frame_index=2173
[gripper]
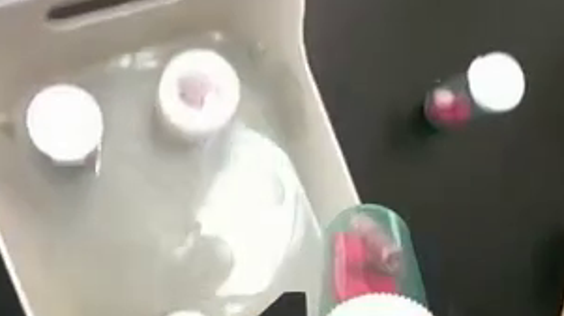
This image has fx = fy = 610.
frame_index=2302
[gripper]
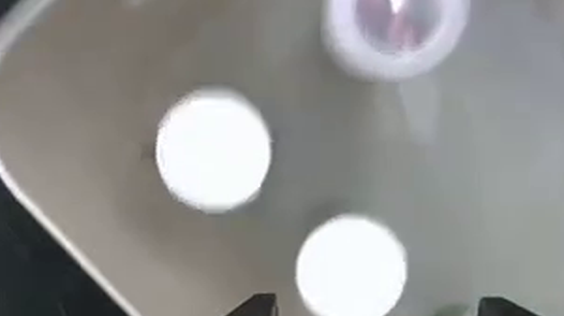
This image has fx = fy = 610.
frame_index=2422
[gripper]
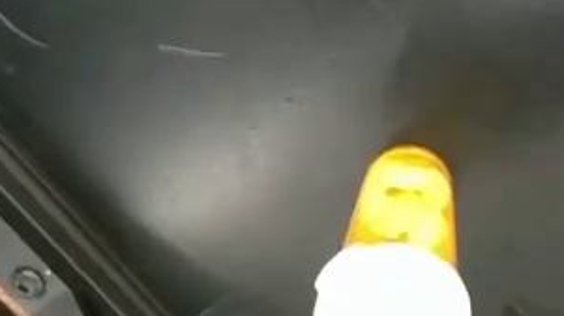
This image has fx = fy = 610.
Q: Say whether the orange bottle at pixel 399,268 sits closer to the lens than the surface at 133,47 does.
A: yes
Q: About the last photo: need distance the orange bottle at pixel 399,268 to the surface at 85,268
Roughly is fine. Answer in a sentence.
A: The vector from the orange bottle at pixel 399,268 to the surface at 85,268 has a length of 10 cm.
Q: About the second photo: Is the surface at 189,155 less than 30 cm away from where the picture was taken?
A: yes
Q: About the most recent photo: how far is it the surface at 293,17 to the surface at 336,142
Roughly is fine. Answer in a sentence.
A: The 3D distance between the surface at 293,17 and the surface at 336,142 comes to 3 cm.
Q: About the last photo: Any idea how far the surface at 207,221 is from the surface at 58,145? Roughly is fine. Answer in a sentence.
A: A string stretched from the surface at 207,221 to the surface at 58,145 would measure 5 cm.
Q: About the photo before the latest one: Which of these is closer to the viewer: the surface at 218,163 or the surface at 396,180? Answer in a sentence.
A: For the surface at 218,163 versus the surface at 396,180, closer to the camera is the surface at 218,163.
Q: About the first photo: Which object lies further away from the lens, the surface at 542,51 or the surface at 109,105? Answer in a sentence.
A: Seen from the camera, of the surface at 542,51 and the surface at 109,105 the further one is the surface at 542,51.
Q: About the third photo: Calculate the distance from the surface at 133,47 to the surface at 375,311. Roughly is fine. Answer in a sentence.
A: From the surface at 133,47 to the surface at 375,311 it is 10 cm.
